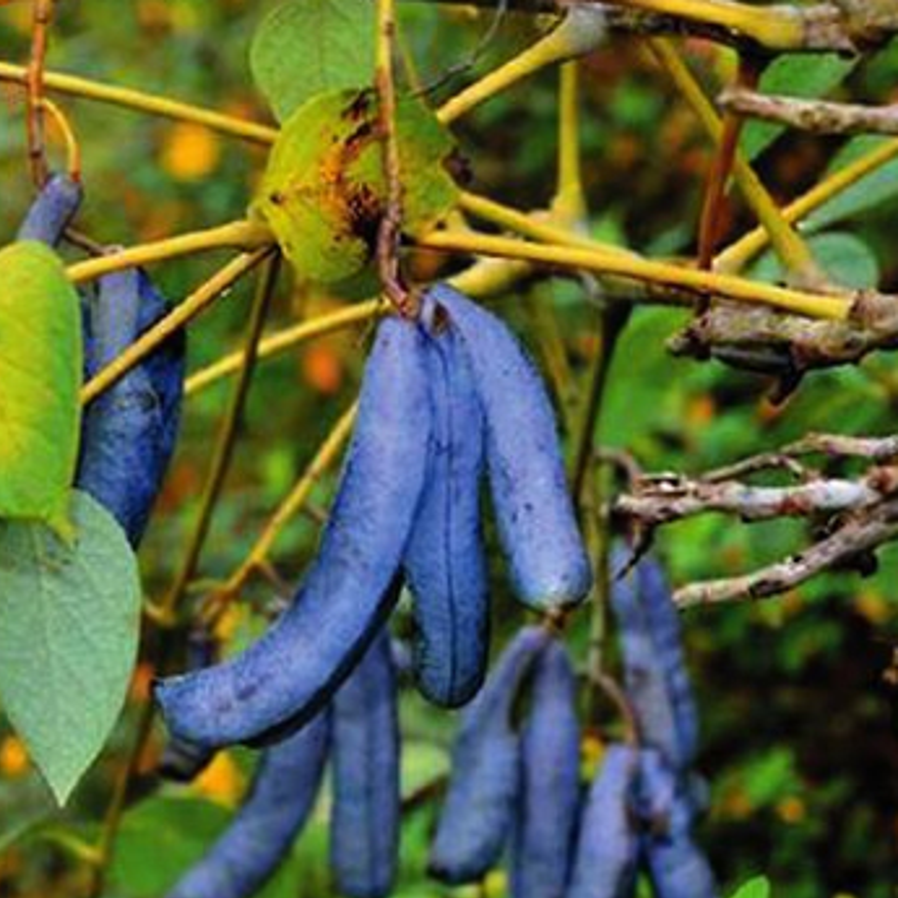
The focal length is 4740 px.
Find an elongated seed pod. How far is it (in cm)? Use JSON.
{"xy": [334, 568], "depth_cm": 93.8}
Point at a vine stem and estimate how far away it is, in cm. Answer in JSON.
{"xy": [641, 269], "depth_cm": 98.9}
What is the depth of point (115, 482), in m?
0.98
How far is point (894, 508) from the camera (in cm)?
98.5
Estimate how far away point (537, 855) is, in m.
1.18
